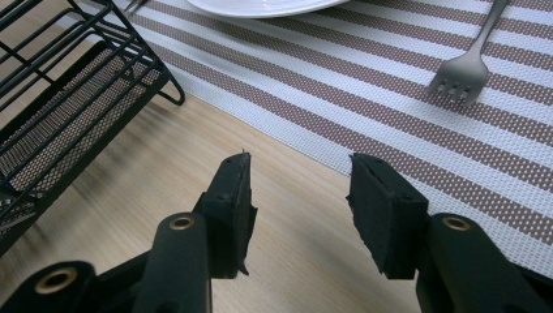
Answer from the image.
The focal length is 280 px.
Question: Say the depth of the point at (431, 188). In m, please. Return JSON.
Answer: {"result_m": 0.134}

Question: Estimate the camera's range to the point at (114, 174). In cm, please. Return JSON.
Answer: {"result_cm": 18.3}

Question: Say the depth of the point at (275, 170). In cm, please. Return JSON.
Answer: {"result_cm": 15.7}

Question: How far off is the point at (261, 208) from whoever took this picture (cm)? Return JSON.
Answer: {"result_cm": 14.9}

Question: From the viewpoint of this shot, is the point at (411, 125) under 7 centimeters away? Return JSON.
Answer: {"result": false}

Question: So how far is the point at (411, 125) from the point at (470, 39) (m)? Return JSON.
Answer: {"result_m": 0.072}

